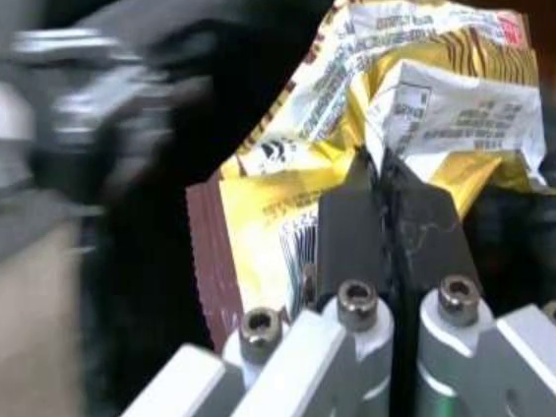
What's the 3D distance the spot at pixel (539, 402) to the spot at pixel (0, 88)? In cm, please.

24.8 centimeters

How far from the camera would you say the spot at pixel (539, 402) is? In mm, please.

70 millimeters

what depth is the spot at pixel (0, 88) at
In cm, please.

24.0 centimeters

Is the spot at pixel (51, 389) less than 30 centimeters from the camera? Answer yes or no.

No

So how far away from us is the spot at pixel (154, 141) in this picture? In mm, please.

290 millimeters

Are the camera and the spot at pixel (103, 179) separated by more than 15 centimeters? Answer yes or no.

Yes

